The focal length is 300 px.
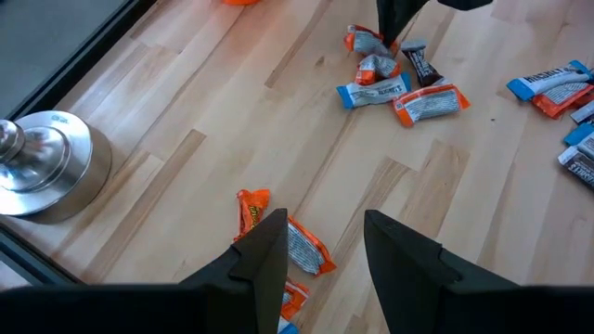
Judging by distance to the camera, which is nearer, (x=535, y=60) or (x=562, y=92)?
(x=562, y=92)

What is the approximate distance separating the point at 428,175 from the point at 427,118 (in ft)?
0.242

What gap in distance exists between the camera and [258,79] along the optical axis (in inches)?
15.43

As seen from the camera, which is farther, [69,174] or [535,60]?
[535,60]

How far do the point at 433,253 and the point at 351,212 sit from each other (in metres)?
0.255

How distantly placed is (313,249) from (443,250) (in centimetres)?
22.6

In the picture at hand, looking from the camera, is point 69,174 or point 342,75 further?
point 342,75

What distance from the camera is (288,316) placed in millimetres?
285

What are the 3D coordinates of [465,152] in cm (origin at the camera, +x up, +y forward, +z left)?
(2.0, 34.2, -19.0)

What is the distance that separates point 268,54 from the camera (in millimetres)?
406

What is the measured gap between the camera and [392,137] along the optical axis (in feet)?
1.159

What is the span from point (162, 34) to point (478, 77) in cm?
43.3

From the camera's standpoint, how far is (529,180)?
0.327 metres

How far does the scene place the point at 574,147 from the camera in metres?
0.329

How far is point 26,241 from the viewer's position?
1.073 feet

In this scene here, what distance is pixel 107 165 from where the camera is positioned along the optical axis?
1.153 feet

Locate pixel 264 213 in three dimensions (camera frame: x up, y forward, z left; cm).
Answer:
(-4.8, 32.8, 3.8)

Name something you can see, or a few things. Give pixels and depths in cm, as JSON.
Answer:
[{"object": "orange candies", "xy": [309, 250], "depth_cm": 29.2}]
